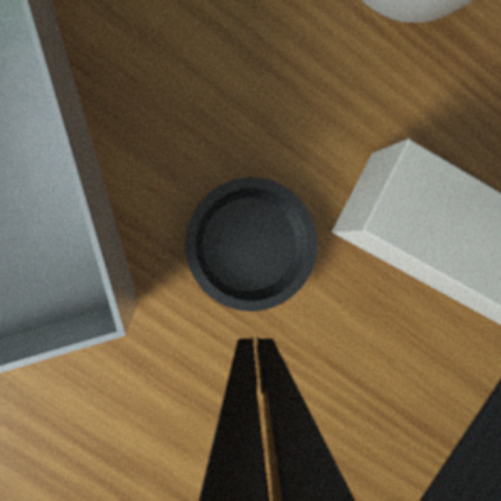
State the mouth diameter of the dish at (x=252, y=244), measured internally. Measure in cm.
5.4 centimeters
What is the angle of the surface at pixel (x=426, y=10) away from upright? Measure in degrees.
6°
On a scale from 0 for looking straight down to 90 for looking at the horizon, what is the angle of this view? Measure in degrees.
11°
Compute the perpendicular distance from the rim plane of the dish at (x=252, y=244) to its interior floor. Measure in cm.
0.7 centimeters
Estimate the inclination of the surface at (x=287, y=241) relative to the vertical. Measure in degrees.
88°
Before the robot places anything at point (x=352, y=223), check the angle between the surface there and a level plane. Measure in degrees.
90°
